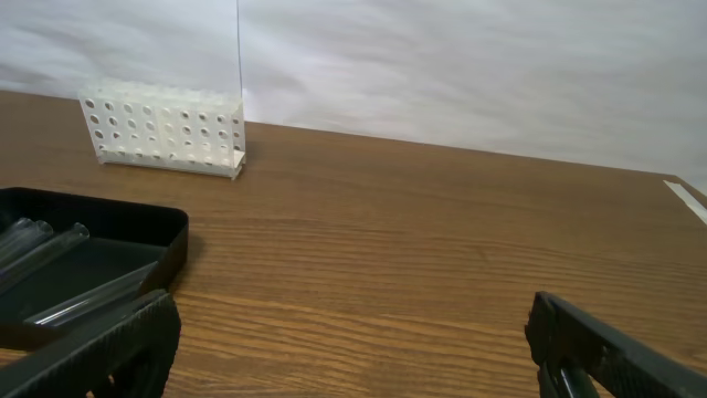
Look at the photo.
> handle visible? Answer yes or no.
No
> Where in the image do you see the tray, and how far from the camera (in inches)?
(166, 226), 13 in
> Estimate depth: the spot at pixel (276, 286). Roughly is fine. Tell me briefly.
Somewhere near 13 in.
